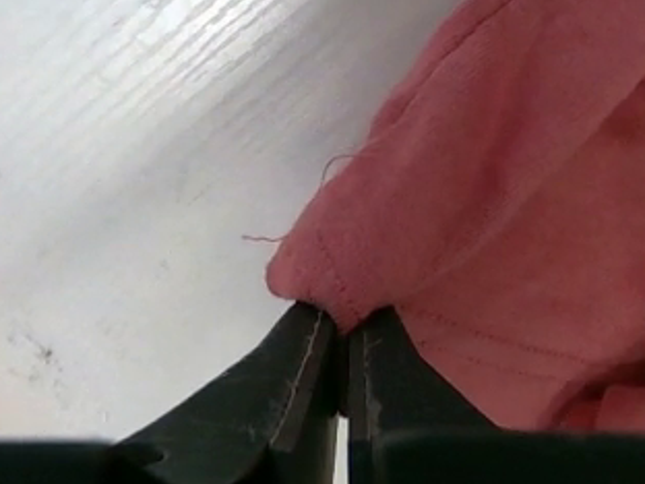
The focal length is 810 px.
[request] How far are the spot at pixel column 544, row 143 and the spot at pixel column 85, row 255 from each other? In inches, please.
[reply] 4.2in
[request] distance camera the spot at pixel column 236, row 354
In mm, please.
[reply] 196mm
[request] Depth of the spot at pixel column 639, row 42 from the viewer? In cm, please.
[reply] 13.2cm
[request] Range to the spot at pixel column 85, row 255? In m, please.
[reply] 0.189m
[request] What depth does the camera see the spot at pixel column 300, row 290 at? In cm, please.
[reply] 13.6cm
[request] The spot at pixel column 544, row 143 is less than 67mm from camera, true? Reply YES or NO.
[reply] NO
